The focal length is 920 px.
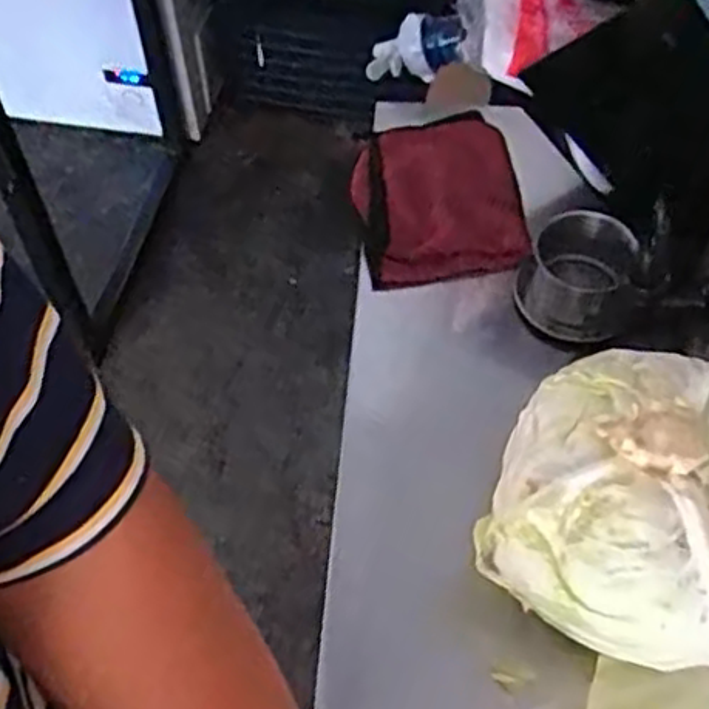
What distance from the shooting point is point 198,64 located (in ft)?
5.761

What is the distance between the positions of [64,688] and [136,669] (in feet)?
0.095

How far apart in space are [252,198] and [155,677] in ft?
4.894

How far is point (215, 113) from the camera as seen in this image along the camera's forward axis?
1.841 metres

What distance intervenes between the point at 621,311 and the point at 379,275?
0.608 ft

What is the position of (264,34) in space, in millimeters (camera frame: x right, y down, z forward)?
(-170, -607, 1724)

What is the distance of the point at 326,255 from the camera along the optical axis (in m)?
1.726

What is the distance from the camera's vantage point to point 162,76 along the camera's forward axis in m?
1.670

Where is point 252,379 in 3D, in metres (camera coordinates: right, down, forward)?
(-0.186, 0.043, 1.705)

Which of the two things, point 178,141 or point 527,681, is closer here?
point 527,681

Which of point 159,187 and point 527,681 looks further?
point 159,187

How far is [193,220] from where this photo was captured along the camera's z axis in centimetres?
181.0

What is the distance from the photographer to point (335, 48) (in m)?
1.711

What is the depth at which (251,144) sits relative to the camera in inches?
71.79

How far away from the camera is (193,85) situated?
5.698ft

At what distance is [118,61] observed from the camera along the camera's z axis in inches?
67.13

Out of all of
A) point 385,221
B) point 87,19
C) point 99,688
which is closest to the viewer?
point 99,688

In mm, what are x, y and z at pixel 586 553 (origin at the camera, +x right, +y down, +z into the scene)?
(119, 102, 475)

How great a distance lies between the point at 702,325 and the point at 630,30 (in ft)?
0.657

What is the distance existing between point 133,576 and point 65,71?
63.98 inches

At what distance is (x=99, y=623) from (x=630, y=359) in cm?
33.7

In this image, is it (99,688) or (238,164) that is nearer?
(99,688)

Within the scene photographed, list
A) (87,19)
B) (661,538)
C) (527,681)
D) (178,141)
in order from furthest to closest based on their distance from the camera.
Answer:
(178,141)
(87,19)
(527,681)
(661,538)
